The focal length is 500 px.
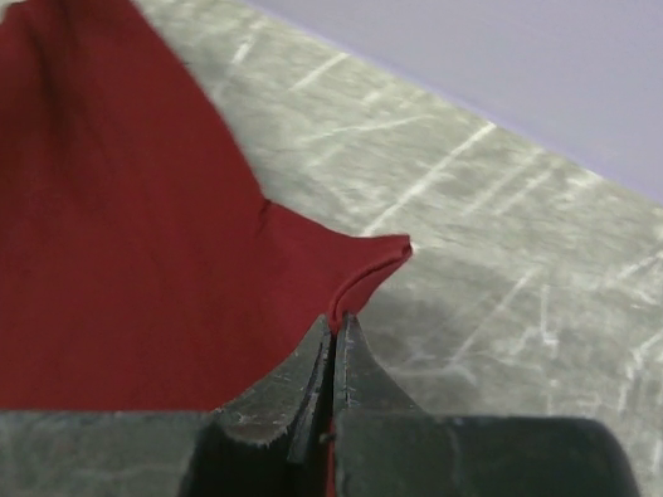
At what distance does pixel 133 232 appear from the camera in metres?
0.41

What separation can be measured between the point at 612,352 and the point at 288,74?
1.160 ft

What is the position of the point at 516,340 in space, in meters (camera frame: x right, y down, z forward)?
(0.134, 0.067, 0.350)

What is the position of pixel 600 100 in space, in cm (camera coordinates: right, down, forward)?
(19.1, -10.5, 34.3)

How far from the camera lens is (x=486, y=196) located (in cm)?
39.3

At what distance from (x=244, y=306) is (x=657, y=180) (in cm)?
33.0

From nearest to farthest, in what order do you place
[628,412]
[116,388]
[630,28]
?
1. [630,28]
2. [628,412]
3. [116,388]

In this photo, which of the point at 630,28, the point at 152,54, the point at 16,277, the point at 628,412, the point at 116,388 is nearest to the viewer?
the point at 630,28

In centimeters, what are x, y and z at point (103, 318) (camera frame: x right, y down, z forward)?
(-17.7, 5.5, 39.0)

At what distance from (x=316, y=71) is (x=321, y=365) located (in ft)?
1.31

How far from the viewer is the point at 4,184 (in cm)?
43.9

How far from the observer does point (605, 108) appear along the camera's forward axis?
34.6cm

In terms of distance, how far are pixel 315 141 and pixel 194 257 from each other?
0.460 ft

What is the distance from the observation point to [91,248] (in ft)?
1.36

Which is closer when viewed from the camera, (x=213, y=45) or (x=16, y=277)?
(x=16, y=277)

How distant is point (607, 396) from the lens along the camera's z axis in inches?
12.97

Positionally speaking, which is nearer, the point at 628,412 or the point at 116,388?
the point at 628,412

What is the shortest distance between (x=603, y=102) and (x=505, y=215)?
10.4 centimetres

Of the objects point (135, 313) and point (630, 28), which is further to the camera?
point (135, 313)

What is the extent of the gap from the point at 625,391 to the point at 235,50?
0.43 m

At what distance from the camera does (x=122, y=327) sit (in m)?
0.39

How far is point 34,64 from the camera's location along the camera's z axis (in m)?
0.47

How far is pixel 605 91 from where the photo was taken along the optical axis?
0.34m
